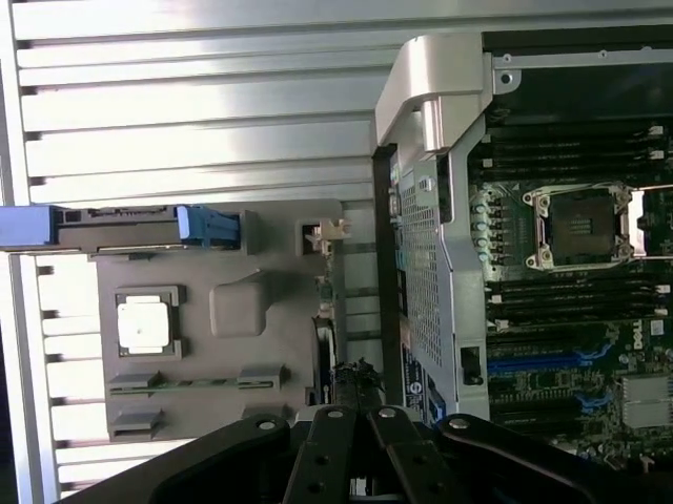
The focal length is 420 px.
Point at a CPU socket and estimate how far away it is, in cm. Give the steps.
Position in the image: (580, 219)
Endpoints: (536, 229), (628, 225)
Span in the image = sqrt((628 - 536)^2 + (229 - 225)^2) = 92 px
Actual span: about 8.1 cm
Distance = focal length * actual span / span in the image = 420 * 8.1 / 92 = 37.0 cm
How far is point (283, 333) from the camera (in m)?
0.370
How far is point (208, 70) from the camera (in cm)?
36.4
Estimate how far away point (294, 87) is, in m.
0.367
